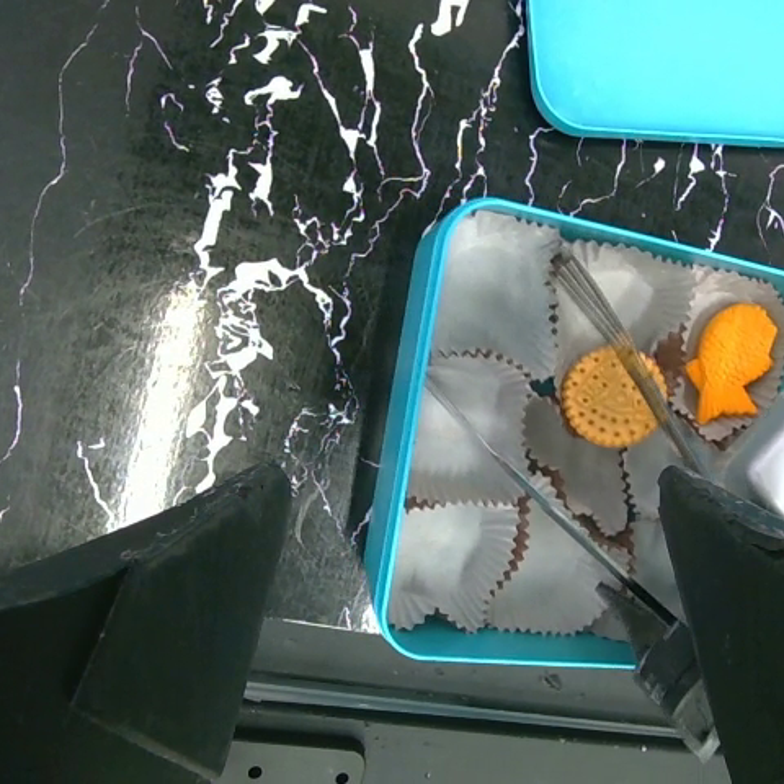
Input: On the image's horizontal axis, does the blue box at (435, 641) fall left or right of the blue tin at (717, 72)?
Output: left
Input: Is the gap between the gripper fingertips and the paper cup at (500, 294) at most 9 centimetres, measured in a straight line? Reply YES or NO.
Output: NO
Input: Holding the camera still, in which sideways direction must the round orange cookie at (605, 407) be moved to be centred in the image?
Output: left
Input: quick one: in the image, would the blue box at (435, 641) go down or up to get to the paper cup?
Output: up
Input: To head to the blue box at (435, 641), should the round orange cookie move down or up in the image?
Output: down
Input: To get to the blue box at (435, 641), does the blue tin at (717, 72) need to travel up or down in the frame?
Output: down
